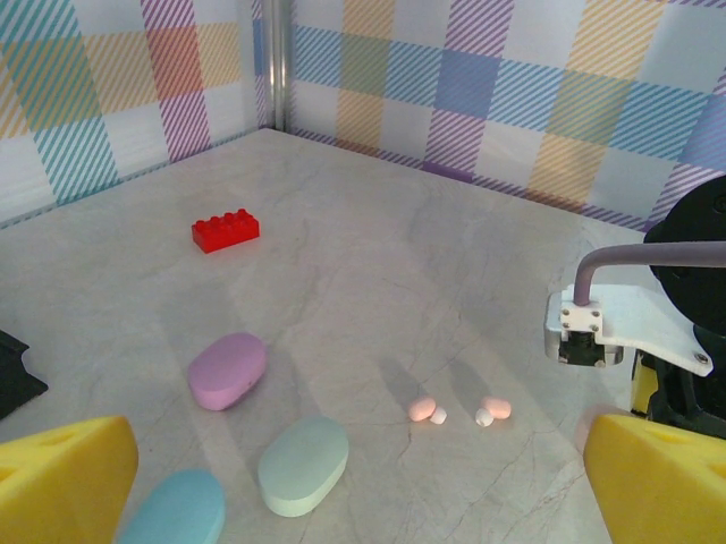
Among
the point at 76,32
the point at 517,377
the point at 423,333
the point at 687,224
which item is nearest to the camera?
the point at 687,224

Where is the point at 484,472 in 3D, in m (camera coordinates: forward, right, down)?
(0.283, 0.082, 0.127)

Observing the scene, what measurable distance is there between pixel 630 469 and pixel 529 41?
0.67 m

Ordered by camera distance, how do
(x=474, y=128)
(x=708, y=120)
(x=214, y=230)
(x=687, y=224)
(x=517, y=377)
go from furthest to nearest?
(x=474, y=128), (x=708, y=120), (x=214, y=230), (x=517, y=377), (x=687, y=224)

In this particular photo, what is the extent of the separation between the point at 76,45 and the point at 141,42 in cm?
8.8

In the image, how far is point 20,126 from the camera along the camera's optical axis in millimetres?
473

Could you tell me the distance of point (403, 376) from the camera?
0.34m

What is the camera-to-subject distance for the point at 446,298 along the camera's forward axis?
0.43 metres

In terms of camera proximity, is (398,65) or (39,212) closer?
(39,212)

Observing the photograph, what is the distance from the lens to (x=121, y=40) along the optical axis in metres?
0.54

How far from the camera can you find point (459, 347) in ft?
1.23

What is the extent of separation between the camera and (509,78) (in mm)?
645

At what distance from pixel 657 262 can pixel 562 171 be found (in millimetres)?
574

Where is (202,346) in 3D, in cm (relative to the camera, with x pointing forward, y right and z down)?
(35.3, -12.2, 5.8)

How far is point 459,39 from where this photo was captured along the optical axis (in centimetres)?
65.1

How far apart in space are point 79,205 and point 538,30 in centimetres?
63.1

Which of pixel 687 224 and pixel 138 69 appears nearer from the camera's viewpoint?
pixel 687 224

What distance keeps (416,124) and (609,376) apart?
1.701 feet

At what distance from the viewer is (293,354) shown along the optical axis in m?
0.35

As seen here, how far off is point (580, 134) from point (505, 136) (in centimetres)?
10.5

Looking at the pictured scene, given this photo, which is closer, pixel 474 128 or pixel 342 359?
pixel 342 359

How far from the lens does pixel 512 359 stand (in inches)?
14.48

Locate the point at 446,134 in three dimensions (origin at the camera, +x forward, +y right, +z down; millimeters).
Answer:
(728, 147, -228)
